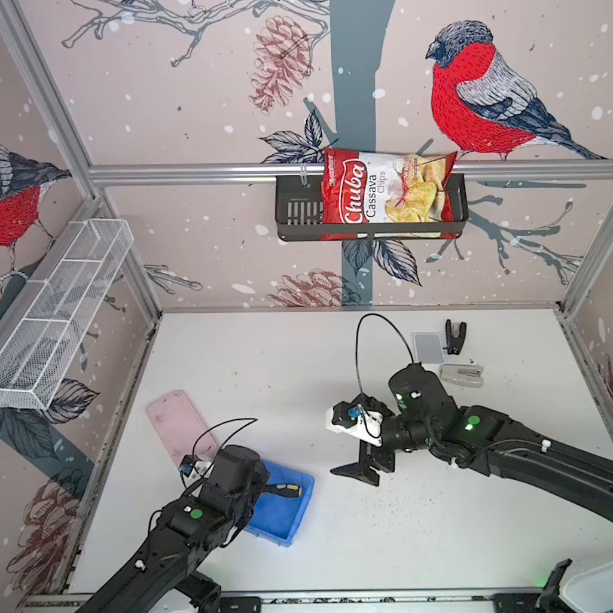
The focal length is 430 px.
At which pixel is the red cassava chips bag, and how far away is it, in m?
(360, 186), 0.892 m
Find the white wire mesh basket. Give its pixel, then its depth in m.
(57, 306), 0.809 m
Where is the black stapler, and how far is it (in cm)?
(453, 344), 112.2 cm
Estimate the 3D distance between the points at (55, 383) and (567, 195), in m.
1.117
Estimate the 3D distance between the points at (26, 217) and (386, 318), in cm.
70.2
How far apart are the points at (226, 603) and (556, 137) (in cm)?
111.9
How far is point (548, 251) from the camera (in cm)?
114.3
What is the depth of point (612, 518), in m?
0.469
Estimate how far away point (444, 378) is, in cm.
106.6
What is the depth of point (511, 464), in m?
0.533
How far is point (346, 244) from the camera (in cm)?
113.2
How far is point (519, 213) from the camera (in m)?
1.054
